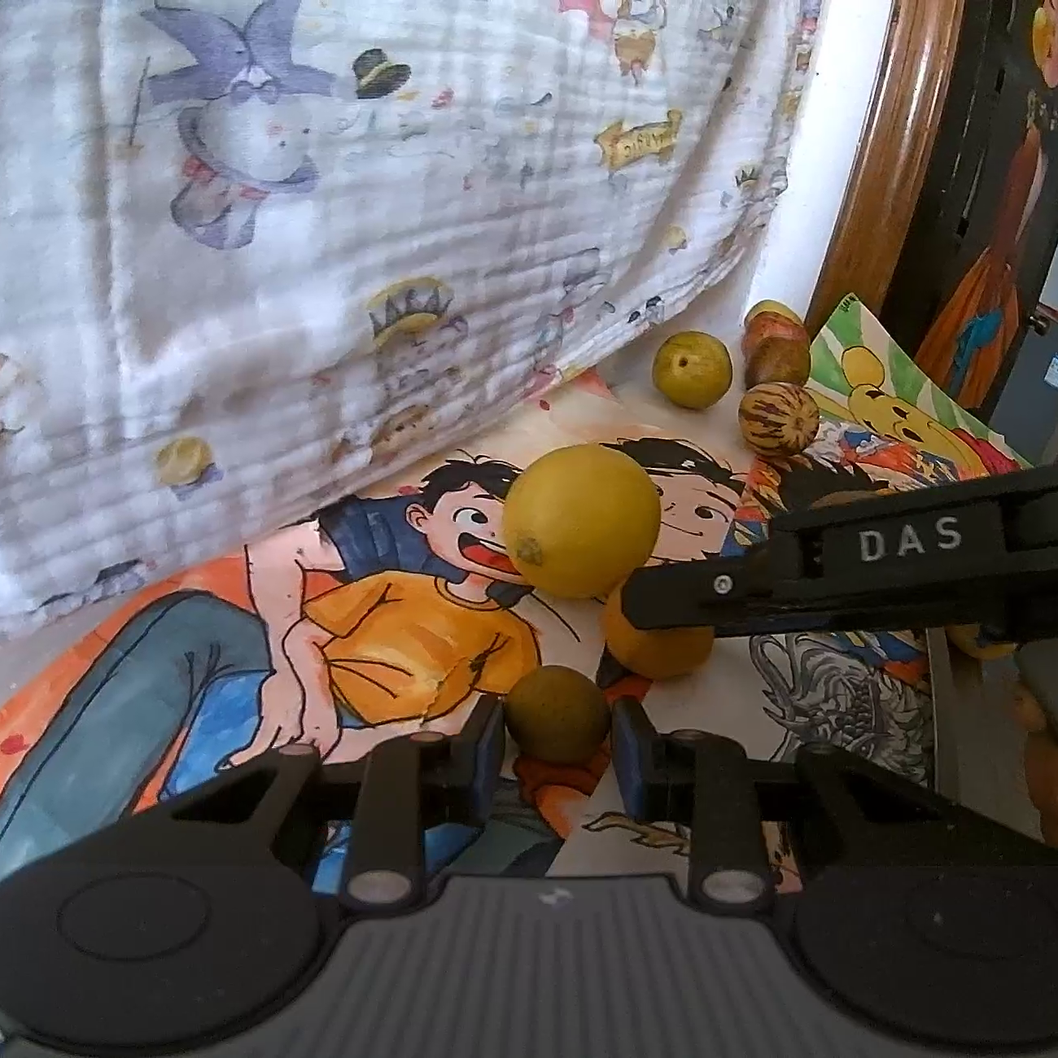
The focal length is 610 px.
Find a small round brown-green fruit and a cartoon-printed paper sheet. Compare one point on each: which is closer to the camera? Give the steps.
Small round brown-green fruit: pixel (558, 714), depth ~ 14.8 cm
Cartoon-printed paper sheet: pixel (369, 622), depth ~ 19.4 cm
Depths: 14.8 < 19.4
Closer to the camera: small round brown-green fruit
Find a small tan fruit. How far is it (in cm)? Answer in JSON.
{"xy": [776, 413], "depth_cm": 34.7}
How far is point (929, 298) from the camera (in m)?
0.732
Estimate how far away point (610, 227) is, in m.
0.235
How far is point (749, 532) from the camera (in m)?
0.295
